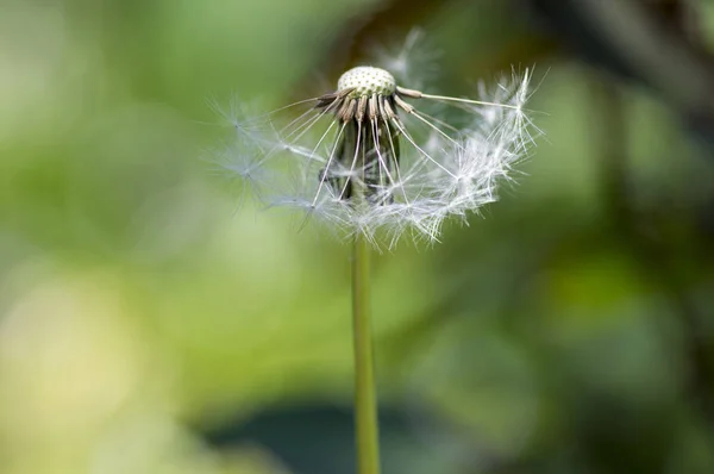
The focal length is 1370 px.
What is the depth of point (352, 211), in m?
0.177
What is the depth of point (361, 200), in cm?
17.7
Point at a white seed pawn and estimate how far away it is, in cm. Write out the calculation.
Position in the image: (386, 154)
Edges: (226, 166), (531, 142)
Apparent size = √((531 - 226)² + (166 - 142)²) = 306 px
True size ≈ 4.2 cm
Distance = focal length · true size / apparent size = 1370 · 4.2 / 306 = 18.8 cm
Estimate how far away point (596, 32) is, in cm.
24.6
